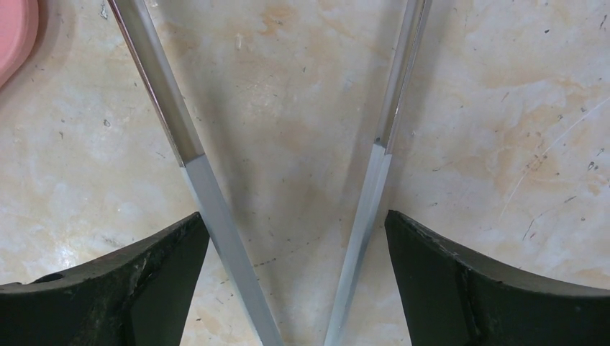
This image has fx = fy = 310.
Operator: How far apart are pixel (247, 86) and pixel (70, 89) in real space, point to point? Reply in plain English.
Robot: 3.1 inches or so.
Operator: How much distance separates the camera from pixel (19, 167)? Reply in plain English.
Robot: 5.8 inches from the camera.
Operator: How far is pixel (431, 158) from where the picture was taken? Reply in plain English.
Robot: The camera is 5.6 inches from pixel (431, 158).
